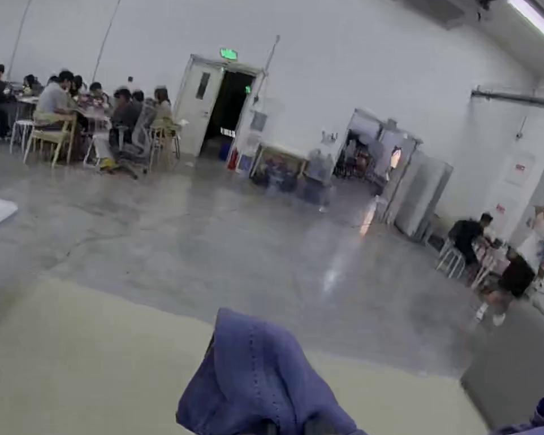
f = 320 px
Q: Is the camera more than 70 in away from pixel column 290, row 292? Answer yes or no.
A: yes
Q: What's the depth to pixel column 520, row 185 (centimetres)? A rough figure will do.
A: about 606 cm
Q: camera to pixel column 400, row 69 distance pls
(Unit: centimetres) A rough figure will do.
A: about 611 cm
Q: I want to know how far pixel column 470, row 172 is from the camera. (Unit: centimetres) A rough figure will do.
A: about 680 cm
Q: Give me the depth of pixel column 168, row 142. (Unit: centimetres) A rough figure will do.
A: about 566 cm
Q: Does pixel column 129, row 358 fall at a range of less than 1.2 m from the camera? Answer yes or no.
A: yes
